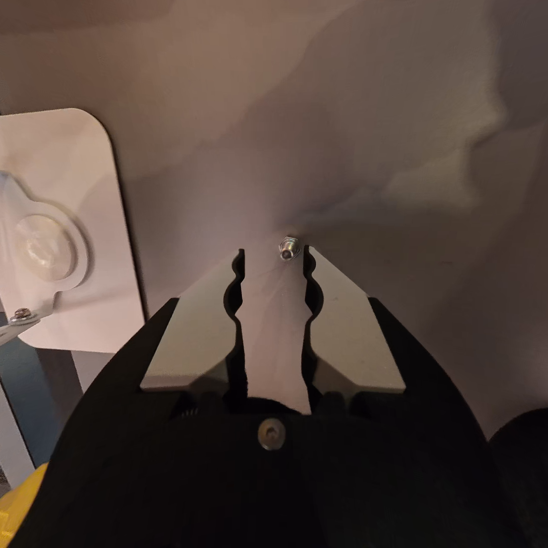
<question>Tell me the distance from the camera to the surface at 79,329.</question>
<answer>0.245 m</answer>
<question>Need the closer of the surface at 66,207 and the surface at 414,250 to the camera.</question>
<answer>the surface at 414,250</answer>
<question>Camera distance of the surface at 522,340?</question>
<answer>0.185 m</answer>
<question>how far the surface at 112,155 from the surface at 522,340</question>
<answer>0.368 m</answer>
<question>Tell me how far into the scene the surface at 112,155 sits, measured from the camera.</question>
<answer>0.192 m</answer>
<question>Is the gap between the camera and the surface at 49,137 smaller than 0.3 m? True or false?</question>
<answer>true</answer>
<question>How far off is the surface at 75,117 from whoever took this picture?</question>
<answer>0.188 m</answer>
